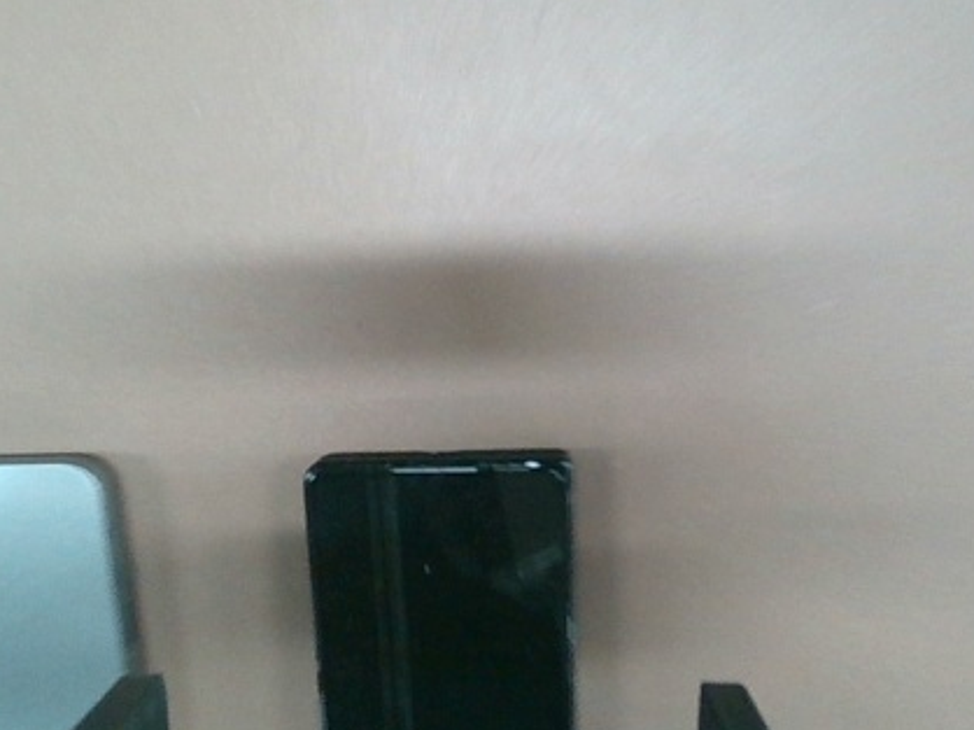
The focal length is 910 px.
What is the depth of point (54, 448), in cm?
23.9
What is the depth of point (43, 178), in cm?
22.7
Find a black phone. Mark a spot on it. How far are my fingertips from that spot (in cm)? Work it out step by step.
Where the fingertips would meet: at (442, 703), depth: about 16.4 cm
Black phone: at (441, 551), depth: about 23.3 cm
Forward = object depth - fingertip depth = 23.3 - 16.4 = 6.9 cm
Right of the fingertips: about -0.5 cm
Down from the fingertips: about -1.4 cm
Total distance = sqrt(forward^2 + right^2 + down^2) = sqrt(6.9^2 + (-0.5)^2 + (-1.4)^2) = 7.1 cm
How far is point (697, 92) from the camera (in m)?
0.219
